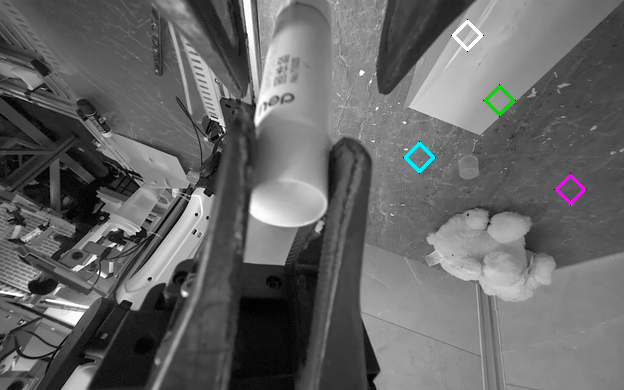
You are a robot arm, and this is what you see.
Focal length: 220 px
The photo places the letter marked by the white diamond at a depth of 0.235 m.
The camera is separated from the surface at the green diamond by 0.274 m.
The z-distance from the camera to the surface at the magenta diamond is 0.338 m.
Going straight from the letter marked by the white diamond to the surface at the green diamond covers 0.092 m.
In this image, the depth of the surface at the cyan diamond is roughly 0.377 m.
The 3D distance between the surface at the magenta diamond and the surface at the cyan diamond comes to 0.225 m.
